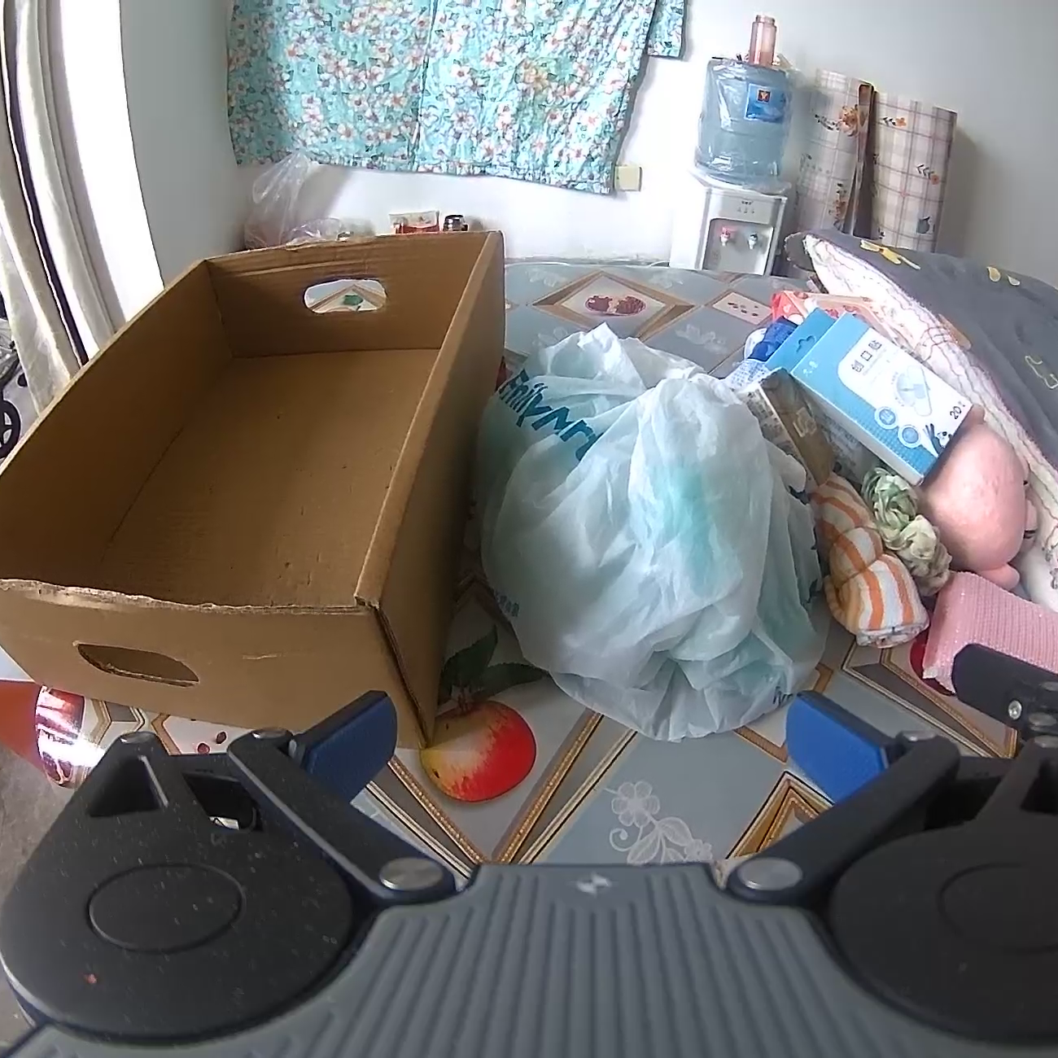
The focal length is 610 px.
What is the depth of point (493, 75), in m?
1.324
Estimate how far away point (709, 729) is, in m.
0.295
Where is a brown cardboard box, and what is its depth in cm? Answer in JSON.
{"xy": [226, 526], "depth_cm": 36.1}
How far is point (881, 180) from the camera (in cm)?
149.0
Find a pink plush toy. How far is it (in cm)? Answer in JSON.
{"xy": [981, 512], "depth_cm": 34.3}
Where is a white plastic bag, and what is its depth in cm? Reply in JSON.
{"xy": [651, 548], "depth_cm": 27.0}
